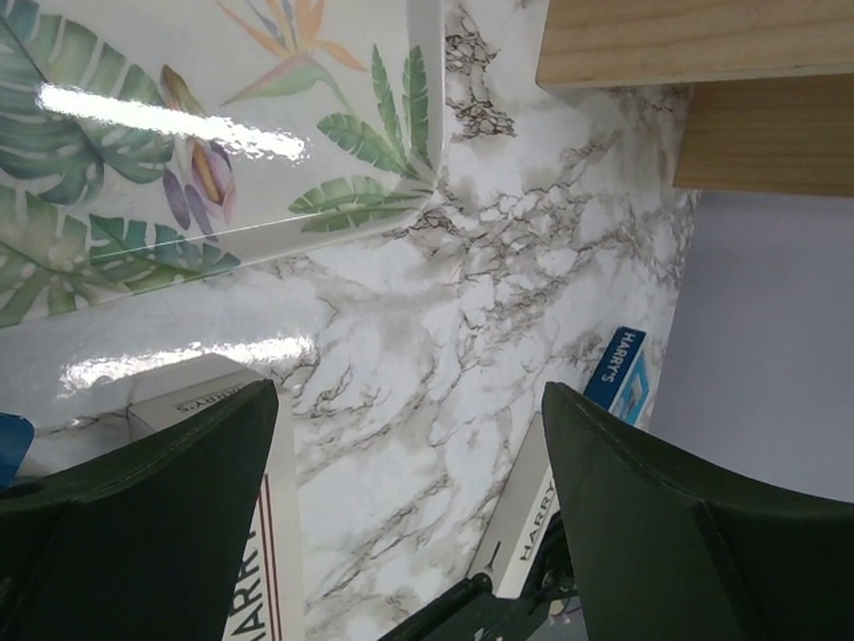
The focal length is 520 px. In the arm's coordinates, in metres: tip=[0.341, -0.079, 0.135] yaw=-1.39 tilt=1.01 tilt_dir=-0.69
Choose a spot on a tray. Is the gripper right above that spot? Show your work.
Tray: pixel (188, 139)
Where the gripper would land: (200, 320)
Error right in the picture ≈ 0.000 m
Error up in the picture ≈ 0.073 m
Picture right, in the arm's axes = (cos(yaw), sin(yaw)) = (cos(-1.39), sin(-1.39)) = (0.180, -0.984)
Picture up, in the arm's axes = (-sin(yaw), cos(yaw)) = (0.984, 0.180)
Move = error right * picture right + error up * picture up = 0.000 * (0.180, -0.984) + 0.073 * (0.984, 0.180) = (0.072, 0.013) m
New position = tip + move = (0.341, -0.079) + (0.072, 0.013) = (0.413, -0.066) m
Distance to move = sqrt(0.072^2 + 0.013^2) = 0.073 m
Lined up (within 0.02 m)? 0.073 >= 0.02, so no
